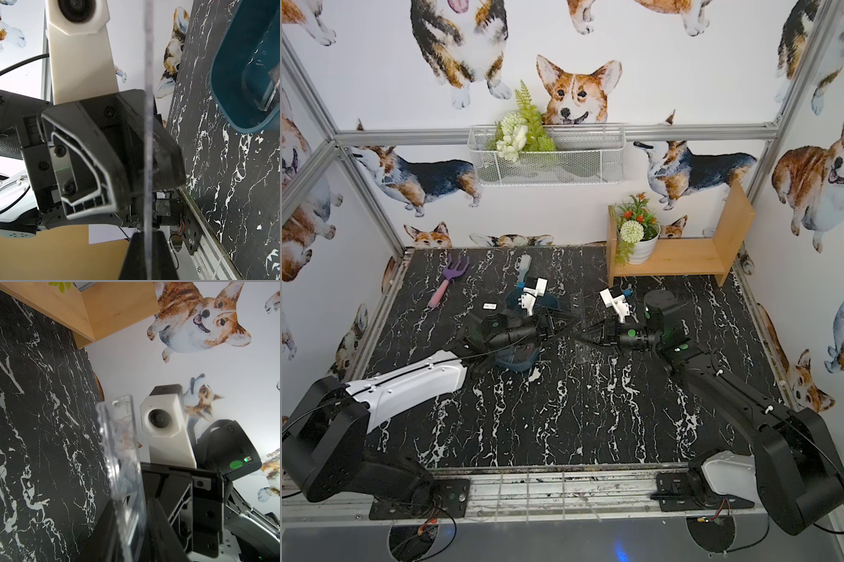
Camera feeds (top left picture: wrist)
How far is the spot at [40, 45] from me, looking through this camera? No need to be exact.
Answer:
Around 0.64 metres.
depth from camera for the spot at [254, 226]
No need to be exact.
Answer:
Around 0.32 metres.
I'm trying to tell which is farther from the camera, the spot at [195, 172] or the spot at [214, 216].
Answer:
The spot at [195, 172].
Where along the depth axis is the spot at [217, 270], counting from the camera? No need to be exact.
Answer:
Around 0.39 metres.
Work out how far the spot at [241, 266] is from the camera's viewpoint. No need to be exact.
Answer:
Around 0.34 metres.
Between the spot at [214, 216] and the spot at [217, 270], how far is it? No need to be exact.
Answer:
Around 0.09 metres.
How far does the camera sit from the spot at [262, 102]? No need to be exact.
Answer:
Around 0.31 metres.
